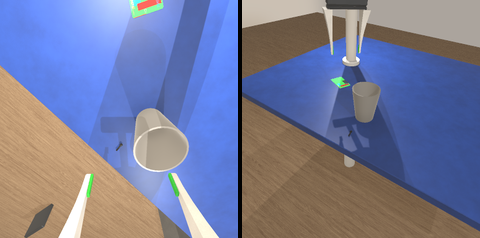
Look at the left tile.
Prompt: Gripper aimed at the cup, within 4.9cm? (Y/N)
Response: N

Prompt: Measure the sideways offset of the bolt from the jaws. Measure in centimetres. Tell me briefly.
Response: For the bolt: 0.9cm to the left.

